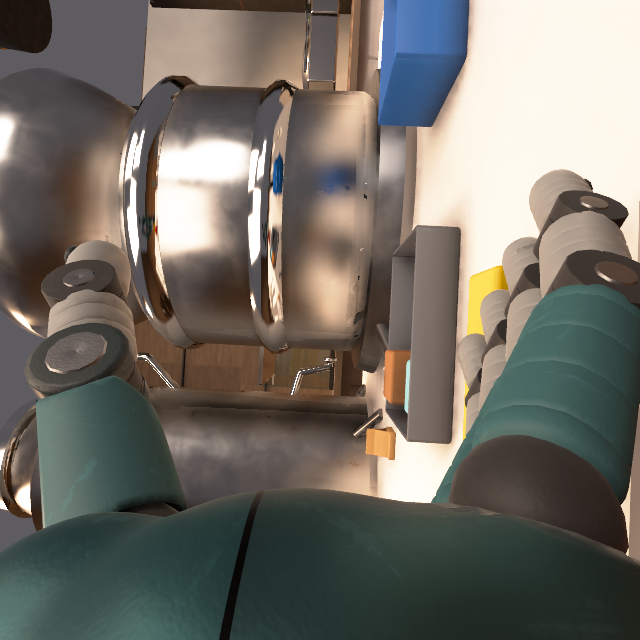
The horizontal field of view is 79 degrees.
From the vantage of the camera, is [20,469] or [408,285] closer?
[408,285]

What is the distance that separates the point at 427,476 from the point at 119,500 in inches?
18.16

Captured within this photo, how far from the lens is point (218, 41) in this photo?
366.3 centimetres

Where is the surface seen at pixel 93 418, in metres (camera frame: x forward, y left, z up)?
(0.081, 0.047, -0.020)

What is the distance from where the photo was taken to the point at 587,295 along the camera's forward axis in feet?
0.22

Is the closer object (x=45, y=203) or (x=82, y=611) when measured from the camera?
(x=82, y=611)

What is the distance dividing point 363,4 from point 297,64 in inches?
80.15

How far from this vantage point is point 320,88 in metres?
1.99

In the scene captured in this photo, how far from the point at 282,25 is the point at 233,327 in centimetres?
397.8

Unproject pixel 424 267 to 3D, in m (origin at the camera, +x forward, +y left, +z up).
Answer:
(0.391, -0.105, 0.053)

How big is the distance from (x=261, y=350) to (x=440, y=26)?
156.7cm

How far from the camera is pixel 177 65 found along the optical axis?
144.29 inches

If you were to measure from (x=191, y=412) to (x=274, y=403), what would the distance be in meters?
0.20

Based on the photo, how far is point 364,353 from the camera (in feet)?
2.60

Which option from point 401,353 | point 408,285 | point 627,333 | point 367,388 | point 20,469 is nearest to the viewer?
point 627,333

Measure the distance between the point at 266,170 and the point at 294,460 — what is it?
611mm

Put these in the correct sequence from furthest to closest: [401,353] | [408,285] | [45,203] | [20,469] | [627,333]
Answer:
[20,469] → [45,203] → [408,285] → [401,353] → [627,333]

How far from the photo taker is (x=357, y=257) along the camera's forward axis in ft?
2.28

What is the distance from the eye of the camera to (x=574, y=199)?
99 millimetres

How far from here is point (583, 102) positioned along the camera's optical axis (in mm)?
207

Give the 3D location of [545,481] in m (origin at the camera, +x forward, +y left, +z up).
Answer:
(0.043, -0.025, -0.018)

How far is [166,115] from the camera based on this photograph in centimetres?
70.5

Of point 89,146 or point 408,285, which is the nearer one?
point 408,285
